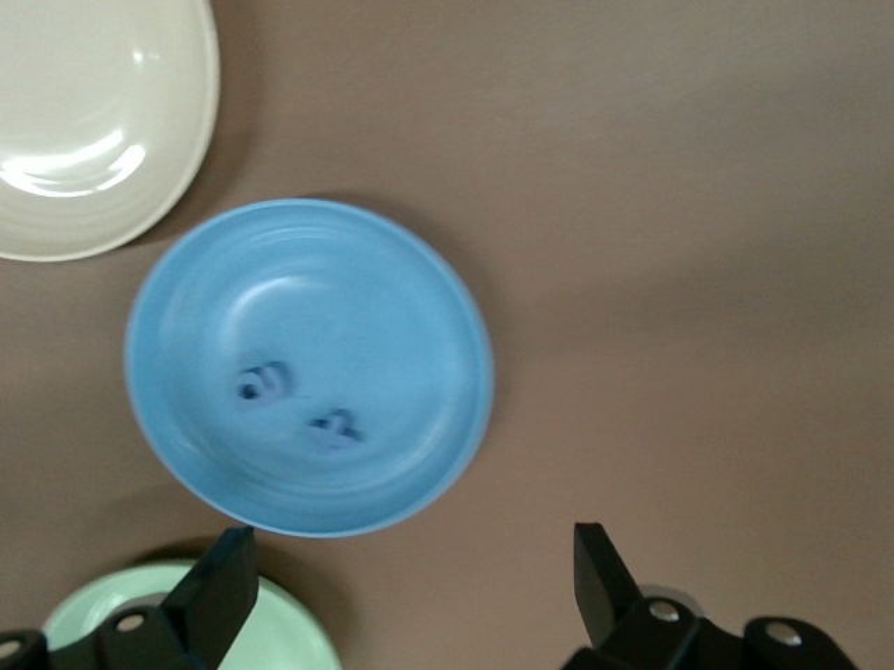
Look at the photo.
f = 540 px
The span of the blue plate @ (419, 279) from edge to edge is 20 cm.
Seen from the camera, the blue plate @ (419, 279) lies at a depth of 30 cm.
